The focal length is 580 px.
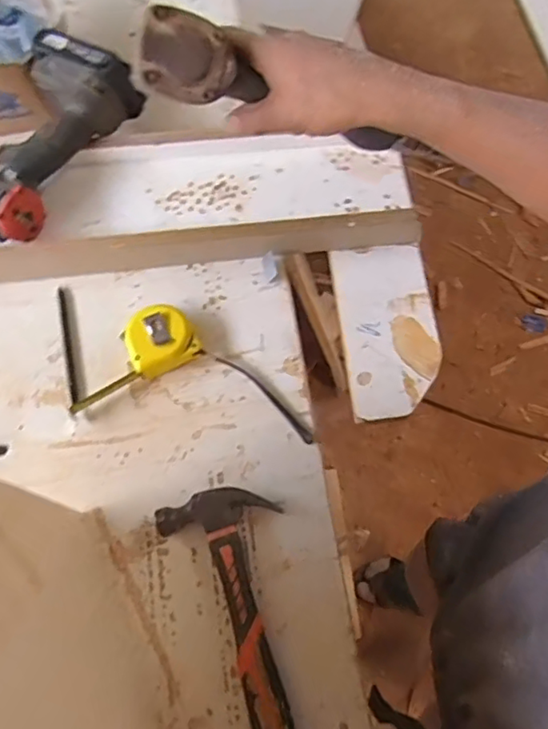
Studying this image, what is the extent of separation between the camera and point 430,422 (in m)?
1.358

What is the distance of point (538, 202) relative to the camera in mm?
389

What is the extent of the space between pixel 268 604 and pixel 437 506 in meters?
0.863

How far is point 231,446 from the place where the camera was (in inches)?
22.68

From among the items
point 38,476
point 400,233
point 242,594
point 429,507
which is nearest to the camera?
point 242,594

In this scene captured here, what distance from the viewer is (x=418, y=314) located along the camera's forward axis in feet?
2.023

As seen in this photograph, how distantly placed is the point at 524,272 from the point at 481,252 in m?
0.130

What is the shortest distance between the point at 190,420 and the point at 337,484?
78.5cm

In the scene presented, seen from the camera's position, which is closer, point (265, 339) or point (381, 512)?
point (265, 339)

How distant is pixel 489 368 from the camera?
1417 mm

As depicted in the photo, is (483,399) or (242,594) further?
(483,399)

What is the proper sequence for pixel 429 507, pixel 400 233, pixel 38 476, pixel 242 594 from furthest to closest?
pixel 429 507 → pixel 400 233 → pixel 38 476 → pixel 242 594

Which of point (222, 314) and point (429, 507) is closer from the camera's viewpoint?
point (222, 314)

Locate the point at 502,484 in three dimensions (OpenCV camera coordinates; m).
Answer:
(0.535, 0.281, 1.289)

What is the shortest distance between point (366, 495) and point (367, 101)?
41.51 inches

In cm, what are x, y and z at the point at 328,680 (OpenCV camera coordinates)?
(4.9, 26.8, 49.2)

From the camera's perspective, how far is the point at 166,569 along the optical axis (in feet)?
1.765

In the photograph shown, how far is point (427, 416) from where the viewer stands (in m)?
1.360

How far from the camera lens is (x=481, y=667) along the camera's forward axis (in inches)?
13.13

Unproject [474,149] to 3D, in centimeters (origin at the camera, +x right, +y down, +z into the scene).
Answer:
(13.8, -14.7, 38.0)

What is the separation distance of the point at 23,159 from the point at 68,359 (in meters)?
0.210

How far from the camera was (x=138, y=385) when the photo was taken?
60.2 cm

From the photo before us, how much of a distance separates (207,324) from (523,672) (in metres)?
0.441
